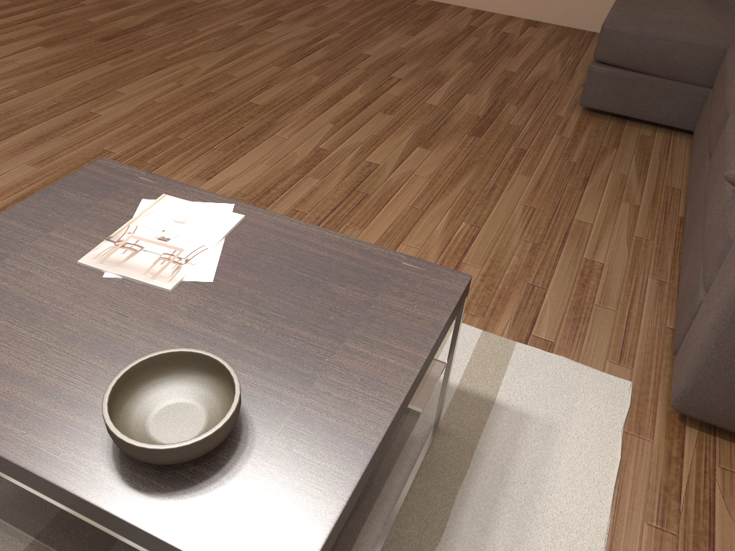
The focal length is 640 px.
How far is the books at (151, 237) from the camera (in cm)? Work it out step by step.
Endpoints: (79, 260), (214, 278)
Physical size ≈ 32.5 cm
Size in pixels = sqrt((214 - 79)^2 + (278 - 260)^2) = 136 px
Distance = focal length * physical size / size in pixels = 640 * 32.5 / 136 = 152.9 cm
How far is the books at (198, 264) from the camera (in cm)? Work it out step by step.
Endpoints: (104, 273), (213, 278)
Physical size ≈ 26.6 cm
Size in pixels = sqrt((213 - 104)^2 + (278 - 273)^2) = 109 px
Distance = focal length * physical size / size in pixels = 640 * 26.6 / 109 = 156.2 cm
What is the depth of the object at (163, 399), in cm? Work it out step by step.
Endpoints: (102, 405), (241, 405)
Physical size ≈ 23.3 cm
Size in pixels = 241 - 102 = 139 px
Distance = focal length * physical size / size in pixels = 640 * 23.3 / 139 = 107.3 cm
